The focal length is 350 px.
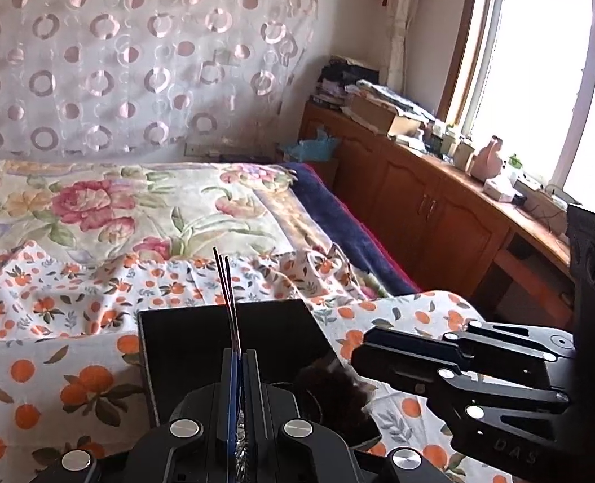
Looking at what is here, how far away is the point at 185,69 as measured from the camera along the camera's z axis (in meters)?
1.710

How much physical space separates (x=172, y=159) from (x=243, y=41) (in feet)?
2.744

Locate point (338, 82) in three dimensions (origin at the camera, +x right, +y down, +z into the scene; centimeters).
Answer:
(28.7, -100.0, 201.6)

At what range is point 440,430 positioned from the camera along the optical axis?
260 mm

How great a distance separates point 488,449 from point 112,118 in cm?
204.1

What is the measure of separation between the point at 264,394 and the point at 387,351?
0.281 ft

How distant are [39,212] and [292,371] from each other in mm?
917

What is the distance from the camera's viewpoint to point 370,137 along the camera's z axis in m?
1.774

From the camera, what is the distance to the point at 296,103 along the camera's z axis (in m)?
2.157

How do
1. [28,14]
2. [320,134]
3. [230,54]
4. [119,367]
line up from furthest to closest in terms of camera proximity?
[320,134] > [230,54] > [28,14] > [119,367]

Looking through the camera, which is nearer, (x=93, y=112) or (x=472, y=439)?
(x=472, y=439)

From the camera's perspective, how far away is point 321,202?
1.283 meters

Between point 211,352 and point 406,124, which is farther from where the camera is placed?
point 406,124

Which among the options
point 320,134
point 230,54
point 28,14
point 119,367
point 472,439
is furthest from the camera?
point 320,134

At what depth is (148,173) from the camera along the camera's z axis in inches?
44.48

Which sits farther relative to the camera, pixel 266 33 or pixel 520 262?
pixel 266 33

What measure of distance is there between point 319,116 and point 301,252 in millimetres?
1474

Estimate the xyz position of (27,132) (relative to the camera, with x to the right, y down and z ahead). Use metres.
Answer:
(-1.426, -0.650, 1.400)

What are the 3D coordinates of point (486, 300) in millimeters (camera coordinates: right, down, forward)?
(861, 237, 1383)

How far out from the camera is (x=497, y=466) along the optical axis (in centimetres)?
9.0

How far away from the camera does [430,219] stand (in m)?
1.497

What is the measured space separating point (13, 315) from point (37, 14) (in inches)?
65.52

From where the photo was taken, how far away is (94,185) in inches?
38.54
